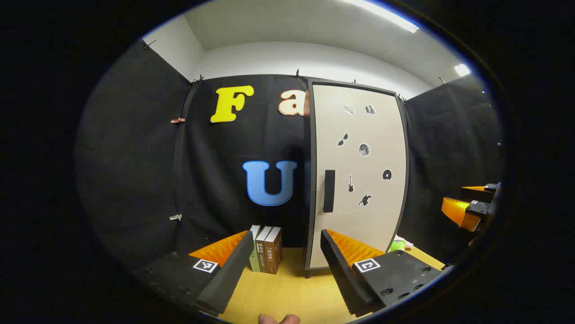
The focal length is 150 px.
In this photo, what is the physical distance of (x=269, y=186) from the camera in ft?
2.84

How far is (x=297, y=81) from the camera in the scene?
2.978 feet

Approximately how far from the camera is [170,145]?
71.4 centimetres

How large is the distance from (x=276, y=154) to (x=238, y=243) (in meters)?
0.78

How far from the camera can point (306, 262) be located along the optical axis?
438 millimetres

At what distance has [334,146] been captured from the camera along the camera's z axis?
42.9cm

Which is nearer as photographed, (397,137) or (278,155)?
(397,137)

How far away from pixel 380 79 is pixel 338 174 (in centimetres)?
130.4

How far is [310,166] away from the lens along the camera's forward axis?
17.73 inches

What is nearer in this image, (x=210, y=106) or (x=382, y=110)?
(x=382, y=110)

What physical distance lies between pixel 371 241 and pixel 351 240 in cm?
46.6

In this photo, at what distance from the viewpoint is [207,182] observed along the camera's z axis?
0.80 metres

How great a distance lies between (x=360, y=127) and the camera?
0.42m

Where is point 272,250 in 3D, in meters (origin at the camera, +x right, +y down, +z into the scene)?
(-0.059, 0.417, 0.502)

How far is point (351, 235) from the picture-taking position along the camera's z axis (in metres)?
0.42

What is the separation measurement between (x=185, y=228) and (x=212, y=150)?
648 millimetres

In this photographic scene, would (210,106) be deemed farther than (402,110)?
Yes

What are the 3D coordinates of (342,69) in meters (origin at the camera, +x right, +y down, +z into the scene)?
(0.484, -0.916, 0.922)

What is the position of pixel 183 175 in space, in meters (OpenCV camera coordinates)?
(-0.666, 0.091, 0.763)

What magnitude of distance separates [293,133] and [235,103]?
0.47 meters

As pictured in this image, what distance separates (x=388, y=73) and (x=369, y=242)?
1691 millimetres
